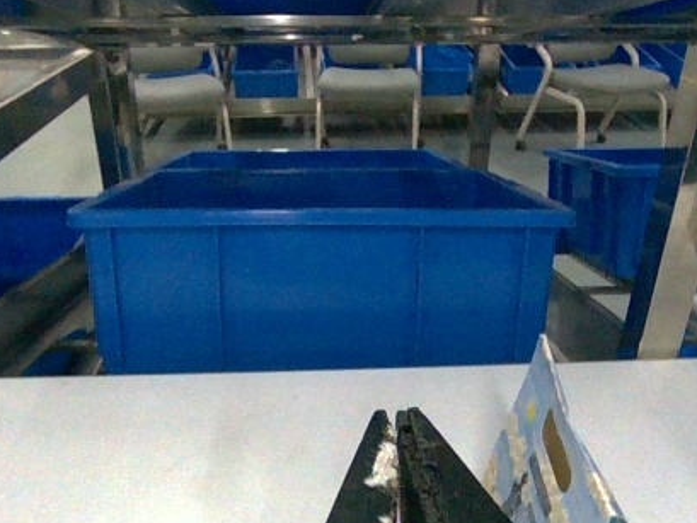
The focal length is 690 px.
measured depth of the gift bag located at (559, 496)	31.1 cm
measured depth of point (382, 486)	8.0 cm
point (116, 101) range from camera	121.1 cm
